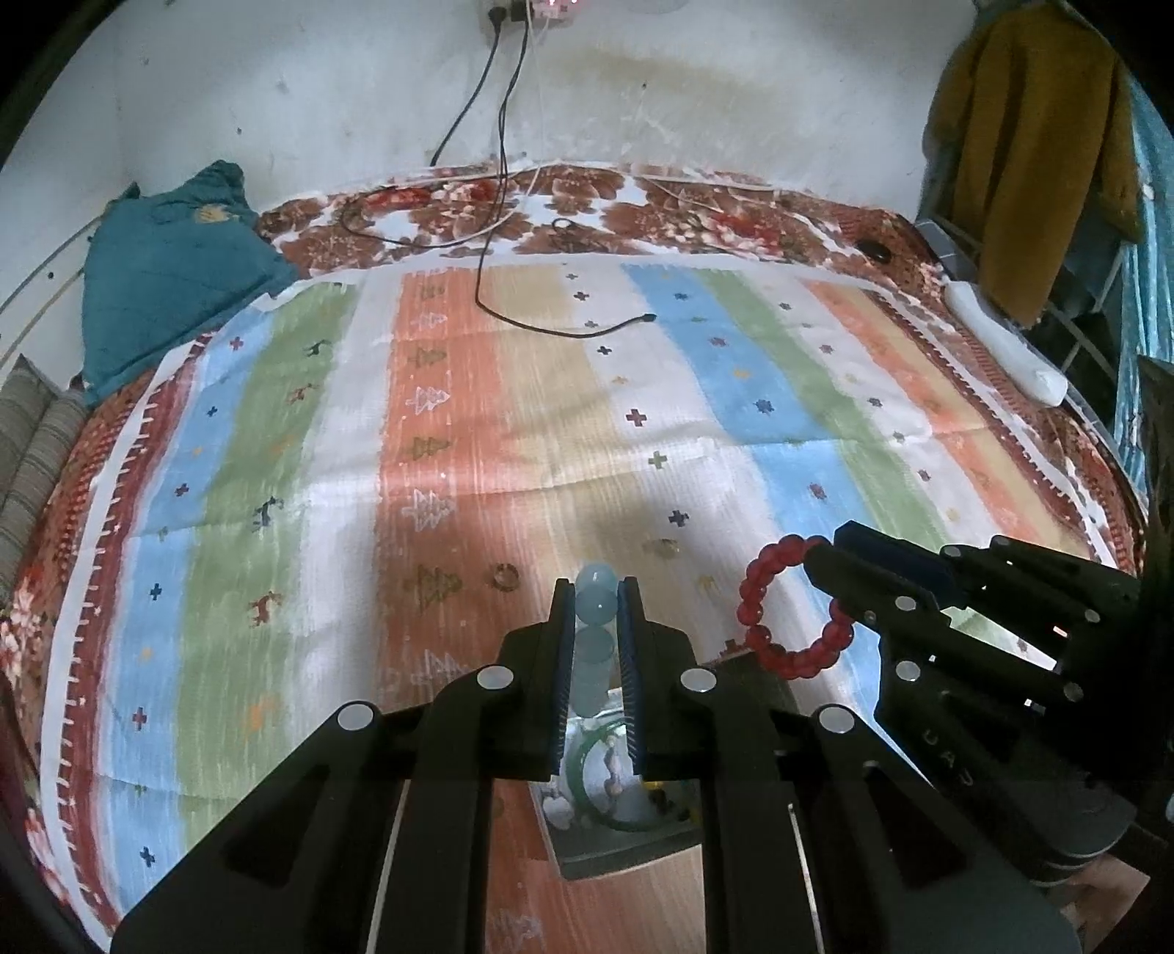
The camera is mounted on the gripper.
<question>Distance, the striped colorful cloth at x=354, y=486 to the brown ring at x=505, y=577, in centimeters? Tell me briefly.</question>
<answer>Roughly 14.6 centimeters.</answer>
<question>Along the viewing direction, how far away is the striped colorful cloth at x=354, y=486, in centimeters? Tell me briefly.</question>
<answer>Estimated at 32.4 centimeters.</answer>
